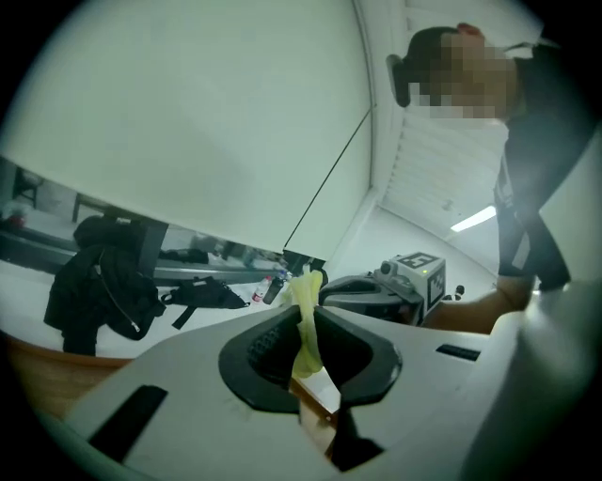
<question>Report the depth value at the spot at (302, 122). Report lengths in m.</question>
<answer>0.631 meters</answer>
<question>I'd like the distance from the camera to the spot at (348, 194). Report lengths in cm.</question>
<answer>181.4 centimeters</answer>
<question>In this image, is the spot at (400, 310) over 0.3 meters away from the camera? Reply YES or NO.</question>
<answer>NO</answer>
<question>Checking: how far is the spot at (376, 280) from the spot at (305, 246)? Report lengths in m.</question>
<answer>1.246 meters</answer>
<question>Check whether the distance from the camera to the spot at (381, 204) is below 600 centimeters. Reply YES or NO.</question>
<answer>YES</answer>
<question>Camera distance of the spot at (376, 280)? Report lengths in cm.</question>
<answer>20.9 centimeters</answer>
